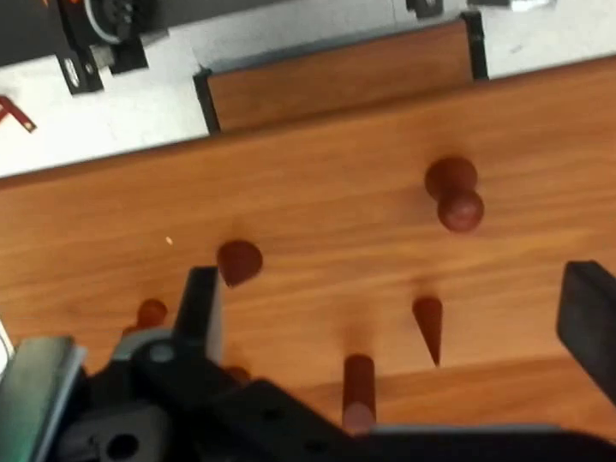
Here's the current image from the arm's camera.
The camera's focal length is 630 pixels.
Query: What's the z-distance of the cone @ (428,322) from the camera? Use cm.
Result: Somewhere near 51.0 cm.
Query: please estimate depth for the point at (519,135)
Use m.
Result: I'd estimate 0.463 m.
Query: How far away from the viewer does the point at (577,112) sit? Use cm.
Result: Roughly 45.2 cm from the viewpoint.
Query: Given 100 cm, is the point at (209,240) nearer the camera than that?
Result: Yes
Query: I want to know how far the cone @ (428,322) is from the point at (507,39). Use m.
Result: roughly 0.807 m
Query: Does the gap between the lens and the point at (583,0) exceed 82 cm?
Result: Yes
